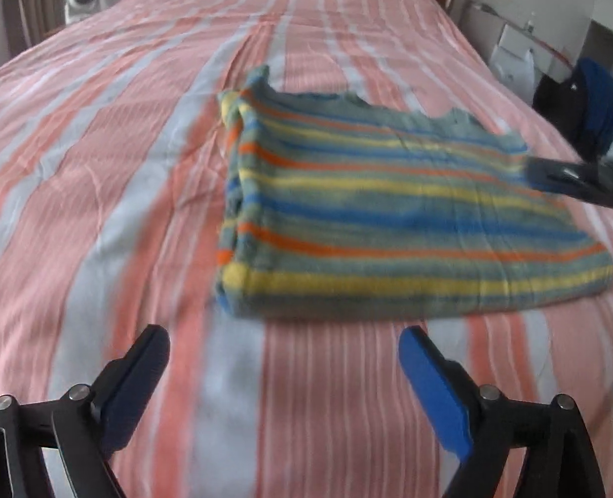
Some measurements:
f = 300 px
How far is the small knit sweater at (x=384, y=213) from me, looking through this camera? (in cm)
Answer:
It's roughly 19 cm from the lens.
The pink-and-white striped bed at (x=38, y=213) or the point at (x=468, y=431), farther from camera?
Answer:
The pink-and-white striped bed at (x=38, y=213) is farther.
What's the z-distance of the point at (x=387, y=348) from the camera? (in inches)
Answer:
Depth: 6 in.
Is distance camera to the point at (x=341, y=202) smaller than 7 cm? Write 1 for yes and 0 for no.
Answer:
0
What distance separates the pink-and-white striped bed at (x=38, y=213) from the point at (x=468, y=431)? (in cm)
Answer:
They're about 26 cm apart.
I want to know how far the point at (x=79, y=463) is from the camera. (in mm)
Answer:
About 37 mm.
